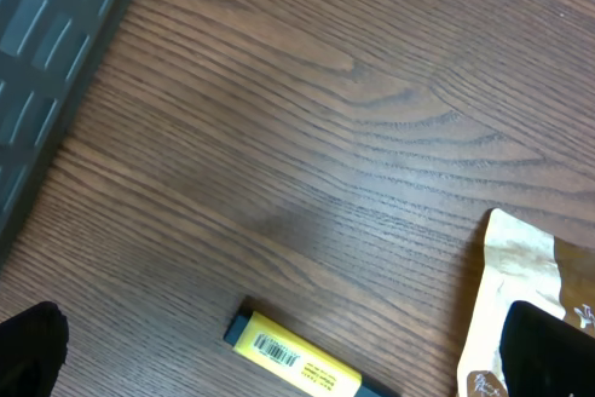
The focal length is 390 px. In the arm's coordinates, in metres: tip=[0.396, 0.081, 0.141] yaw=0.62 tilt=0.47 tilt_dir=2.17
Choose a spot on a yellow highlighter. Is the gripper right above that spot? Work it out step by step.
Yellow highlighter: pixel (259, 338)
Where the gripper would land: (272, 245)
Offset right in the image ≈ -0.007 m
Offset up in the image ≈ -0.051 m
Image right, in the arm's axes = (cos(yaw), sin(yaw)) = (cos(0.62), sin(0.62)) = (0.814, 0.581)
Image up, in the arm's axes = (-sin(yaw), cos(yaw)) = (-0.581, 0.814)
Move = offset right · image right + offset up · image up = -0.007 · (0.814, 0.581) + (-0.051) · (-0.581, 0.814) = (0.024, -0.046) m
Goal = tip + move = (0.396, 0.081) + (0.024, -0.046) = (0.420, 0.035) m
Length of the move = √(0.024² + (-0.046)²) = 0.052 m
Lined up (within 0.02 m)? 0.052 ≥ 0.02, so no
